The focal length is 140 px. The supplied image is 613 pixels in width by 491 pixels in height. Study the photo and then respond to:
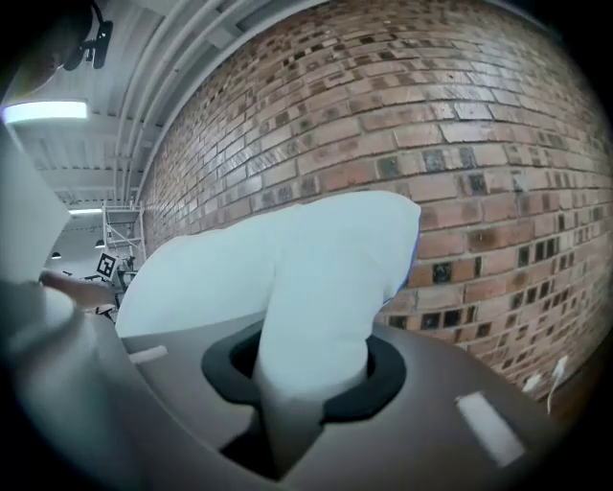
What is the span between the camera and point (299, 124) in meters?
0.341

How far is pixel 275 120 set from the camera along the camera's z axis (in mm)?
371

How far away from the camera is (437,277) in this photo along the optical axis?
9.77 inches

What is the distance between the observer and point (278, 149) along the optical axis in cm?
37.9

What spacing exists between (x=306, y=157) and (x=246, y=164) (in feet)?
0.748

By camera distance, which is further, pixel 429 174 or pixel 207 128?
pixel 207 128

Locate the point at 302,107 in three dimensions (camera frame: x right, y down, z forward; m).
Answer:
(-0.014, -0.390, 0.330)

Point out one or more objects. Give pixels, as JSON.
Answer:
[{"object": "white ceiling strip light", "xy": [43, 113]}]

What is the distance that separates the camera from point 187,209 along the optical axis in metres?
0.658

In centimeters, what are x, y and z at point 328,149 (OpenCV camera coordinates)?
(5.2, -23.0, 32.0)

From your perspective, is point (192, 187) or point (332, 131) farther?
point (192, 187)

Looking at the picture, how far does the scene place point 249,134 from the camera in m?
0.420

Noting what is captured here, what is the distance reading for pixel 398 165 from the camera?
0.260m

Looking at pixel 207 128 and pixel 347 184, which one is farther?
pixel 207 128

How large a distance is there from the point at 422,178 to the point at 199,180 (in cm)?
85.1

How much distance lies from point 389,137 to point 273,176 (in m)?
0.318

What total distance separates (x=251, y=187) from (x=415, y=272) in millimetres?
509

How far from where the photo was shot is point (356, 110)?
27.5cm
